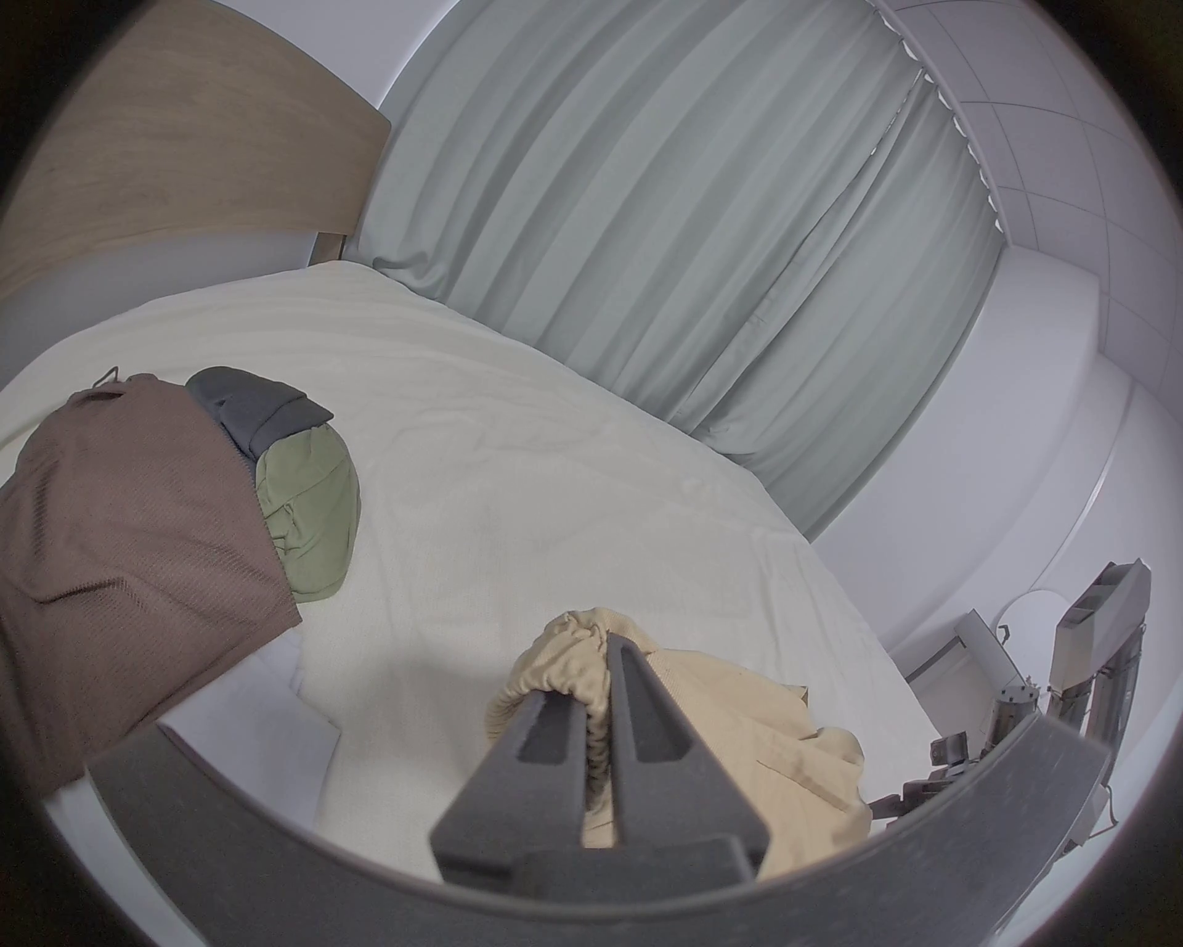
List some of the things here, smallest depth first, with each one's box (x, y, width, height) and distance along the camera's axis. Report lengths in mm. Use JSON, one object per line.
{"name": "green cap", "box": [256, 424, 104, 178], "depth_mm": 189}
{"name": "white cloth", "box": [0, 262, 938, 615], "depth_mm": 381}

